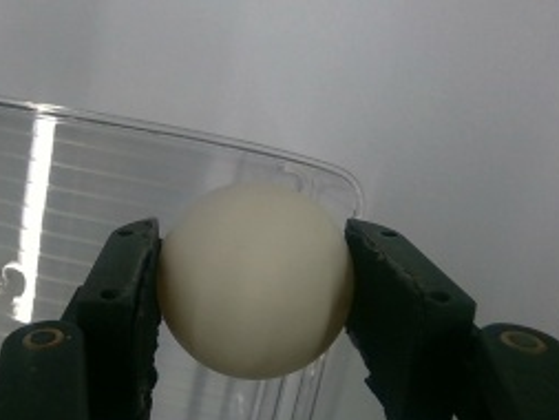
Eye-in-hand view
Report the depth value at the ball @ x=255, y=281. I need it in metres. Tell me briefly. Looks like 0.077 m.
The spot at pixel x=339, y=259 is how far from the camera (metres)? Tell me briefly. Somewhere near 0.085 m.
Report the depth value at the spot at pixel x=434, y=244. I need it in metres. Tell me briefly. Around 0.226 m.
